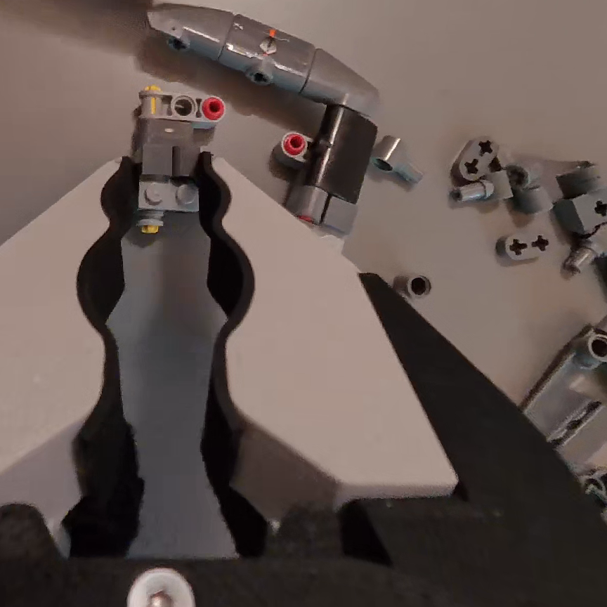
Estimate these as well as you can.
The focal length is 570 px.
* **the small grey brick assembly at pixel (168, 161) camera depth:** 14cm.
* **the surface at (146, 29) z-depth:** 15cm.
* **the surface at (327, 525) depth from viewpoint:** 7cm.
* **the surface at (268, 483) camera range:** 8cm.
